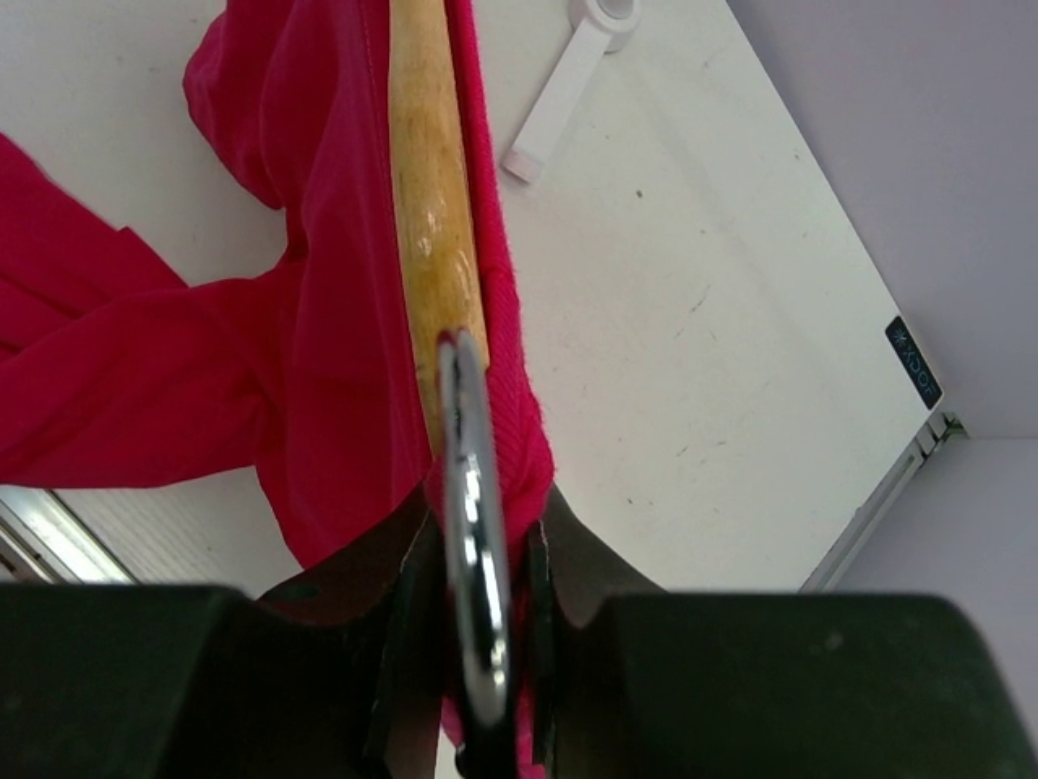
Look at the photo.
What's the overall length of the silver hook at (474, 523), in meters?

That's around 0.05 m.

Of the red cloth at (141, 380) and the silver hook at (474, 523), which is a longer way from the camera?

The red cloth, it's more distant.

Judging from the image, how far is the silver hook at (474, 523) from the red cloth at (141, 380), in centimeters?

34 cm or so.

